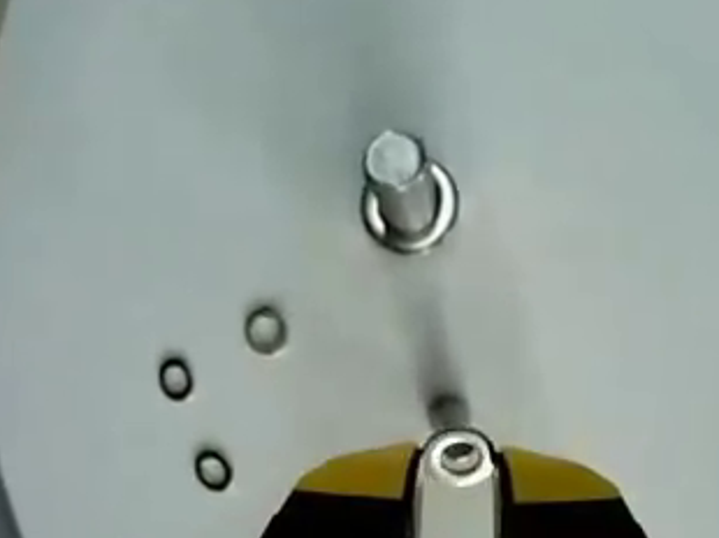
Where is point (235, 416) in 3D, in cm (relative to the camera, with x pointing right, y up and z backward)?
(-5.3, -6.1, -19.6)

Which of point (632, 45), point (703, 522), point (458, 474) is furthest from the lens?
point (632, 45)

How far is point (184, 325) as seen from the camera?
0.20 metres

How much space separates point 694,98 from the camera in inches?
7.04

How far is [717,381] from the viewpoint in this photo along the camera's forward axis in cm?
16.3

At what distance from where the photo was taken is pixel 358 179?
7.85 inches

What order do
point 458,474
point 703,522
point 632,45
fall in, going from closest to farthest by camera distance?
point 458,474
point 703,522
point 632,45

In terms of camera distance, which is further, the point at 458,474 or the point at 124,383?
the point at 124,383

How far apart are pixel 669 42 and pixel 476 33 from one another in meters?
0.10

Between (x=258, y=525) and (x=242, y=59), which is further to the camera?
(x=242, y=59)

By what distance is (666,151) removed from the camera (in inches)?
7.03

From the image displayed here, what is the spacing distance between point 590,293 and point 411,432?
0.09 m

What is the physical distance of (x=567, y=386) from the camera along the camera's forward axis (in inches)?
6.90

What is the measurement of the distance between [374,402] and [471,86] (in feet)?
0.45

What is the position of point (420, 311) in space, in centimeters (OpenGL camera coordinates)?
(2.3, -1.7, -18.8)

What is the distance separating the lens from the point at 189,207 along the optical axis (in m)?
0.21

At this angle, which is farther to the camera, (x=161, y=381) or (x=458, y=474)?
(x=161, y=381)

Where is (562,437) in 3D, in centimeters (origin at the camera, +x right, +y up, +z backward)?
(7.7, -6.7, -17.3)

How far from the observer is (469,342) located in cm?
18.4

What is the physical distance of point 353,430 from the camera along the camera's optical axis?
187 mm

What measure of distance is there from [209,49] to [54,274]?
0.14m

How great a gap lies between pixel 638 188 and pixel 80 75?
29.8 centimetres

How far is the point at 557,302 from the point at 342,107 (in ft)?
0.40
